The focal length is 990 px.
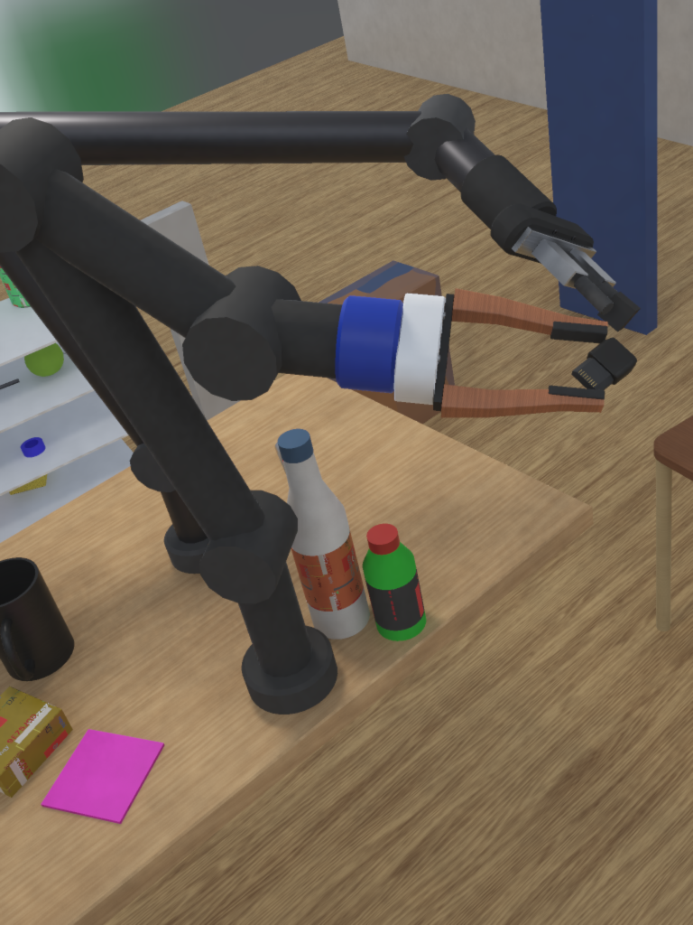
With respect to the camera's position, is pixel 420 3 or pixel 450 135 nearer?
pixel 450 135

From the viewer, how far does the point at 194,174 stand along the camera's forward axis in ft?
15.521

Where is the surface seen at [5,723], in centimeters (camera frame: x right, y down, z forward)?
(-32.8, 25.0, 95.7)

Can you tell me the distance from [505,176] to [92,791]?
2.205 feet

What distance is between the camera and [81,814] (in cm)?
89.3

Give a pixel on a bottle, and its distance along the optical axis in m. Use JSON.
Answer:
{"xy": [322, 544], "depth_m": 0.933}

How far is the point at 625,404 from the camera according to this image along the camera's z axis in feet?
8.647

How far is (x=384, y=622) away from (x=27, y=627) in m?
0.361

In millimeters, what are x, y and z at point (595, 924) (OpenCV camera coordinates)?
(390, 724, 1561)

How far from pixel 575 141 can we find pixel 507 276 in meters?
0.668

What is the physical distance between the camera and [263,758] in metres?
0.908

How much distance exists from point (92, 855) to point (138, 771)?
3.32 inches

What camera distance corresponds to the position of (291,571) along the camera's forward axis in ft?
3.621

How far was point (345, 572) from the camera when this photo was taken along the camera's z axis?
37.92 inches

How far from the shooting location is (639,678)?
1.920 metres

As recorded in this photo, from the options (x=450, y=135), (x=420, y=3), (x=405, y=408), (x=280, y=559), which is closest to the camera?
(x=280, y=559)

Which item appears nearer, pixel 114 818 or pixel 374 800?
pixel 114 818

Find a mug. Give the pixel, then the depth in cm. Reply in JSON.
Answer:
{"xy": [30, 623], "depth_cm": 100.5}

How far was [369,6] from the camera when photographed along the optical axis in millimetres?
5397
